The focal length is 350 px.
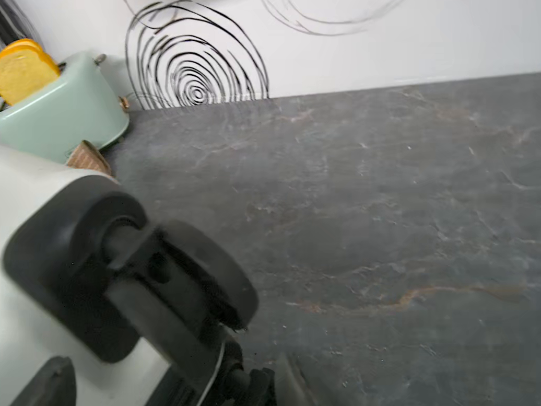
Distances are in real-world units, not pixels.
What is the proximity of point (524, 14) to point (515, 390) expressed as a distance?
34.9 centimetres

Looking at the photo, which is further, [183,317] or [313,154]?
[313,154]

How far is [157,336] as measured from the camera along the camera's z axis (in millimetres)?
139

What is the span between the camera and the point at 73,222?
0.154 metres

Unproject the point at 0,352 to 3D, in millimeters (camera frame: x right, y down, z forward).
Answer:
(-107, 57, 123)

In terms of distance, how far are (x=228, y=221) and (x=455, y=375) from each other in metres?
0.246

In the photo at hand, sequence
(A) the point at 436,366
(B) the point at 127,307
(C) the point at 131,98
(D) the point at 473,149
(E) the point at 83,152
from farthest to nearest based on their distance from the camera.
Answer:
(C) the point at 131,98 > (E) the point at 83,152 > (D) the point at 473,149 > (A) the point at 436,366 > (B) the point at 127,307

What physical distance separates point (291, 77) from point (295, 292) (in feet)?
1.112

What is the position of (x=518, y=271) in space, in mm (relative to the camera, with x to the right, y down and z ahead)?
(180, 46, 335)

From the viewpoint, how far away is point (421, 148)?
1.450 ft

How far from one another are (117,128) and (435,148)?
52.5 cm

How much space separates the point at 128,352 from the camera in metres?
0.174

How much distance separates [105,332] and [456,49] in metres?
0.490

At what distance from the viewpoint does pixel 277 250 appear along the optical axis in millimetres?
401

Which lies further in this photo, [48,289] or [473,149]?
[473,149]

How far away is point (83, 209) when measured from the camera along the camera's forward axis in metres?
0.158

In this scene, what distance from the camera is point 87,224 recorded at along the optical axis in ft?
0.518

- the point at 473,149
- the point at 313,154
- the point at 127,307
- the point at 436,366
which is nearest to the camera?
the point at 127,307

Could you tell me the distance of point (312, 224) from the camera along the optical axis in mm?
412

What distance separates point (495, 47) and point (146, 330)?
49.0 cm

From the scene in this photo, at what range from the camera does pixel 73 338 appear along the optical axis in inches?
5.91

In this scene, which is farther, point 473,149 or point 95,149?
point 95,149

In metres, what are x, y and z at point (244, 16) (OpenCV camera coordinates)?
(-0.041, -0.266, 0.527)
